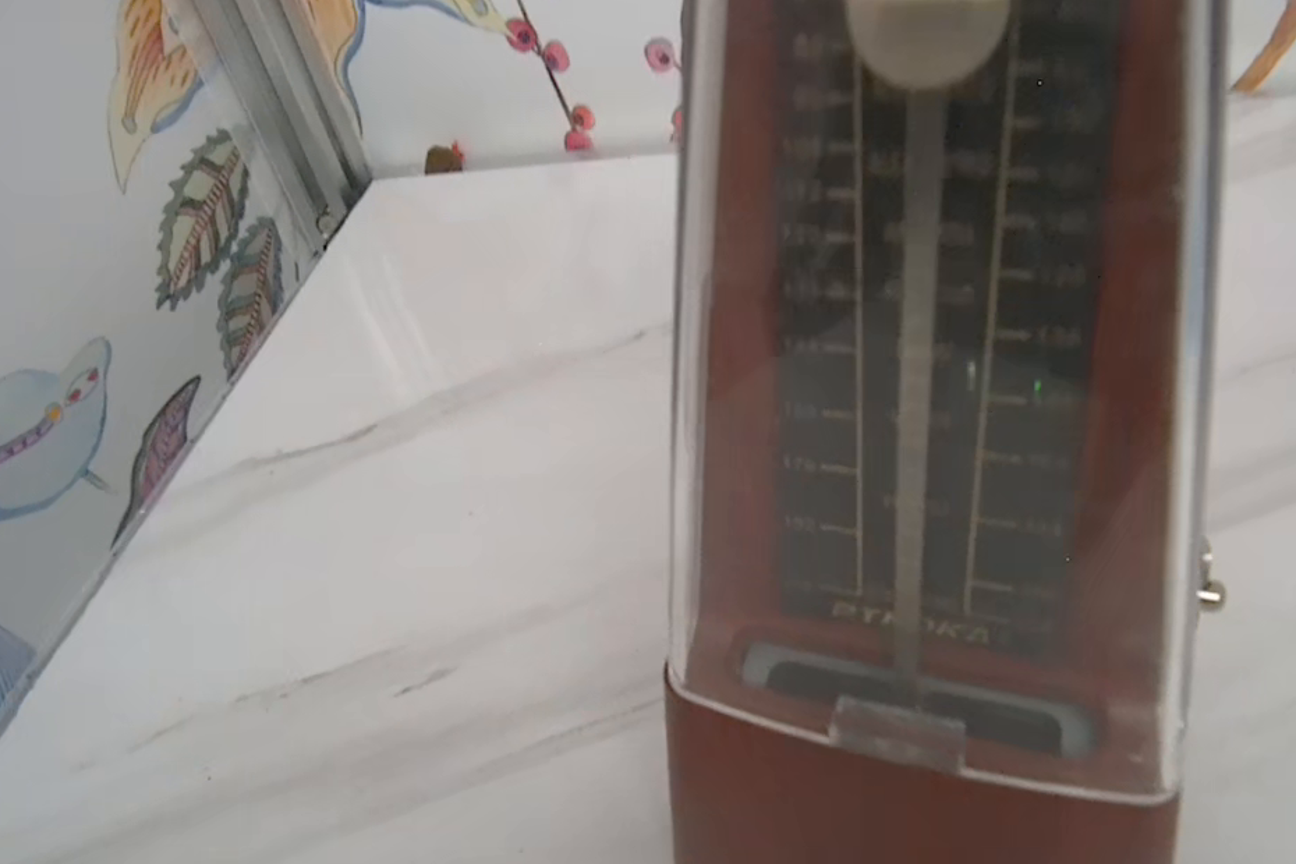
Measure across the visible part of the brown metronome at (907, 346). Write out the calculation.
True size ≈ 6.3 cm
Edges: (678, 337), (1211, 360)
Apparent size = √((1211 − 678)² + (360 − 337)²) = 533 px
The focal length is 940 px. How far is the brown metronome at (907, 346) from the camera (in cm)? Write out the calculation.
Distance = focal length × true size / apparent size = 940 × 6.3 / 533 = 11.1 cm
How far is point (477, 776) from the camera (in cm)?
22.7
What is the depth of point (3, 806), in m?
0.25
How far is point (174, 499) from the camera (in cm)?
32.0
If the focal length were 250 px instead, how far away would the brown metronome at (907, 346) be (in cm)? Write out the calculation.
Distance = focal length × true size / apparent size = 250 × 6.3 / 533 = 3.0 cm
